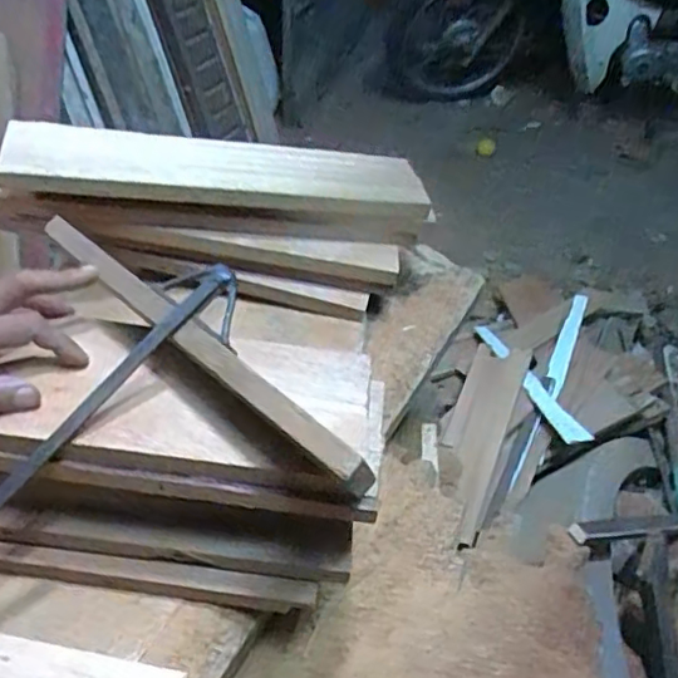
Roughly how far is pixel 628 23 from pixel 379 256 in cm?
206.8

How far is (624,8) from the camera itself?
7.860 feet

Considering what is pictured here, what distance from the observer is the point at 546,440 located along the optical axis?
1249 mm

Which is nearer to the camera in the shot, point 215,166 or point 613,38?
point 215,166

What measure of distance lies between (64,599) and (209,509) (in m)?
0.12

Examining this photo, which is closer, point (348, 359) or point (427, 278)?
point (348, 359)

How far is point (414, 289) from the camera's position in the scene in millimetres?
885

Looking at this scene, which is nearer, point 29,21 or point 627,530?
point 627,530

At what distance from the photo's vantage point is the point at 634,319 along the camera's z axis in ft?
5.31

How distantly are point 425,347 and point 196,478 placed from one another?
38.9cm

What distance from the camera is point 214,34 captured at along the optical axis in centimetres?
187.0

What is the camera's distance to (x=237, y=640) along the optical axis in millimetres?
521

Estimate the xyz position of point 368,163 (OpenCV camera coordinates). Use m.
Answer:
(0.034, -0.200, 0.806)

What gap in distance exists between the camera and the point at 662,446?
1422 millimetres

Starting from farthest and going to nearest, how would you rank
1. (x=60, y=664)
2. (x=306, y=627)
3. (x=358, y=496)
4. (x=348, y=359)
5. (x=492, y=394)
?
(x=492, y=394), (x=306, y=627), (x=348, y=359), (x=358, y=496), (x=60, y=664)

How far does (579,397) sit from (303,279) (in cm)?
73.6

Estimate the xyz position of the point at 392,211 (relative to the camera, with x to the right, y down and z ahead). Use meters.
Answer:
(0.058, -0.139, 0.769)

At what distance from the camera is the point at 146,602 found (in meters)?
0.52

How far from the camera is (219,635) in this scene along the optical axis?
1.686ft

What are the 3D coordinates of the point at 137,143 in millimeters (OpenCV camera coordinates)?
(-212, -206, 746)

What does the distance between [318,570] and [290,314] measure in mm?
343

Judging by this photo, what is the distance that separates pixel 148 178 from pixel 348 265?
9.07 inches

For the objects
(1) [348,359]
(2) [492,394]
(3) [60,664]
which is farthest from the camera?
(2) [492,394]
